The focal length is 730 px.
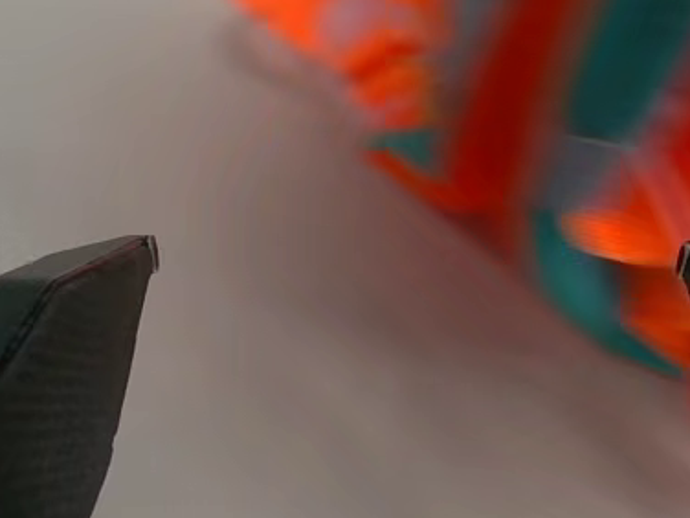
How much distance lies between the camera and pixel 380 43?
20.8cm

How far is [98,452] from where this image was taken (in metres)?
0.083

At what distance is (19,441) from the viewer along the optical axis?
6.5 cm

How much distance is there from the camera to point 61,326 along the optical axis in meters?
0.072

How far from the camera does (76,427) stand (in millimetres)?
76
